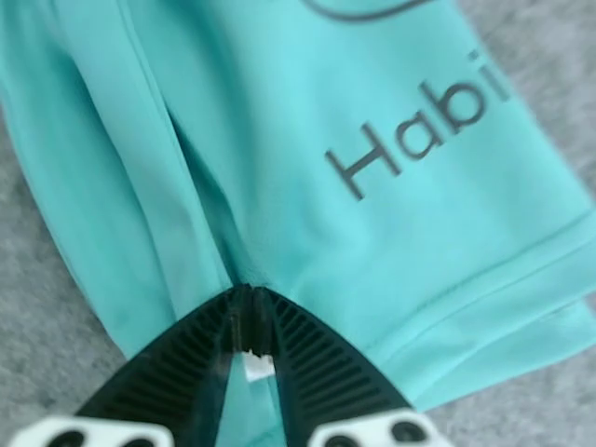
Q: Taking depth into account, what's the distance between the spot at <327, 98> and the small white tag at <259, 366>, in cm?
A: about 8 cm
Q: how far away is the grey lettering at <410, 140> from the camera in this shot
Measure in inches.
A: about 5 in
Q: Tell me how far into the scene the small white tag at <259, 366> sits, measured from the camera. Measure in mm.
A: about 120 mm
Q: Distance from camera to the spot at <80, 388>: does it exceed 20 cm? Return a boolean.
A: false
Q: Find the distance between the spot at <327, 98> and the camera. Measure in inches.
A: about 5 in
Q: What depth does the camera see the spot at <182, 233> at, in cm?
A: about 12 cm
